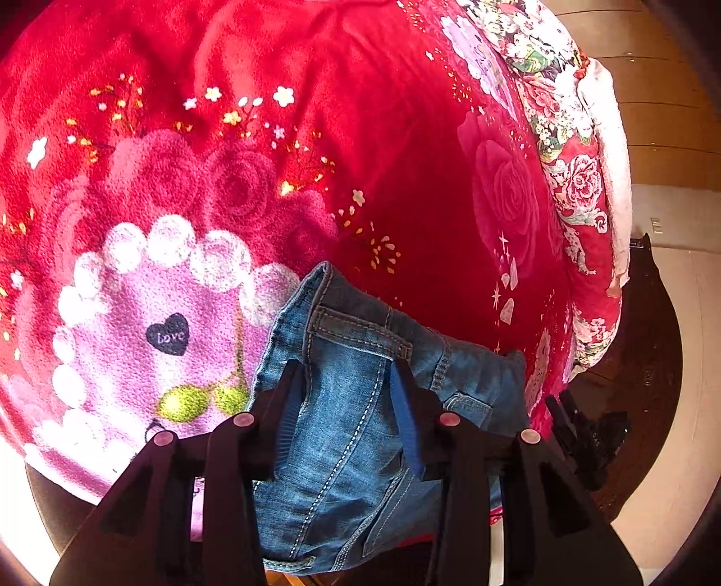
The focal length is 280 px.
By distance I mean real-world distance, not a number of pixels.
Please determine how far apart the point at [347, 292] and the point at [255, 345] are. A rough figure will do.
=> approx. 2 inches
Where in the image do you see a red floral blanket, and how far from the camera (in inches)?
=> [404, 157], 7 inches
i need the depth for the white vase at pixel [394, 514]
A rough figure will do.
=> I don't see a white vase.
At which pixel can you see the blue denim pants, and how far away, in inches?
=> [352, 433], 5 inches
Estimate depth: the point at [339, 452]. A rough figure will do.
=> approx. 5 inches
